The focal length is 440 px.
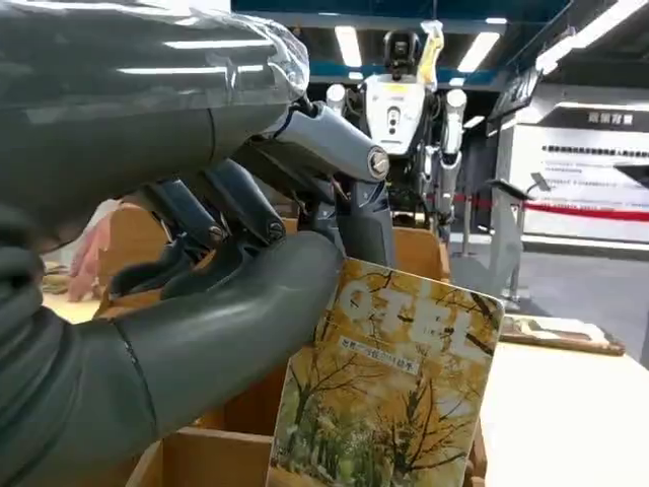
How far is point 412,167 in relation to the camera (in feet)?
6.995

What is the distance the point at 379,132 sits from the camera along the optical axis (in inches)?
80.39

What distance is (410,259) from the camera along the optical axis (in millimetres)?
246

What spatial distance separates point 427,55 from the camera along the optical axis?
2.003 metres
